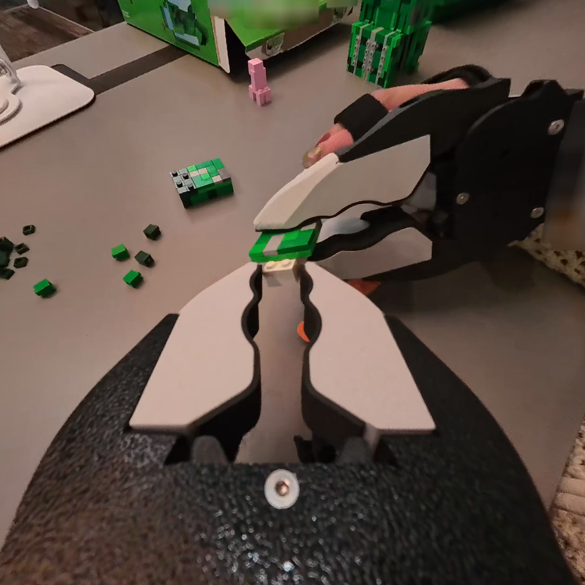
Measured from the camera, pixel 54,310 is 20.7 cm away.
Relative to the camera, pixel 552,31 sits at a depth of 43.1 cm.
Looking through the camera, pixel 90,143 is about 30.8 cm away.
